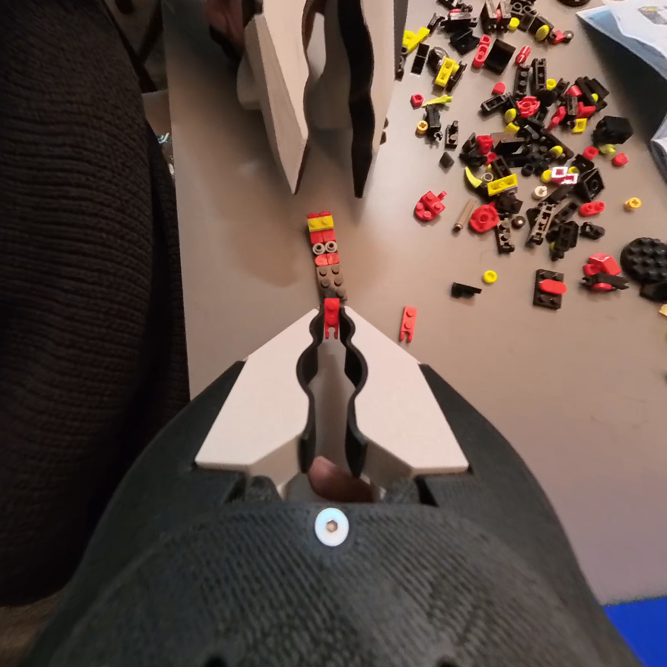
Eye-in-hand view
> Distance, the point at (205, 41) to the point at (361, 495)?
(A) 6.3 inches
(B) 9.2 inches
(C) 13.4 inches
(C)
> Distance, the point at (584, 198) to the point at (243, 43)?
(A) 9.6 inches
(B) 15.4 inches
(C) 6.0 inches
(A)
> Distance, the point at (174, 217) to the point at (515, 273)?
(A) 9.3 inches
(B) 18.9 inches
(A)
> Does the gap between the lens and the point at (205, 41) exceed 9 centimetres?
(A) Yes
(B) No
(A)
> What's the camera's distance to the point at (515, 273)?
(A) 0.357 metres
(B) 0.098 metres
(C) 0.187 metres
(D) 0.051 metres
(C)
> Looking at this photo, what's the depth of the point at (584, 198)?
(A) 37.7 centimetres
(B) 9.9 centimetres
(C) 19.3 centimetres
(C)
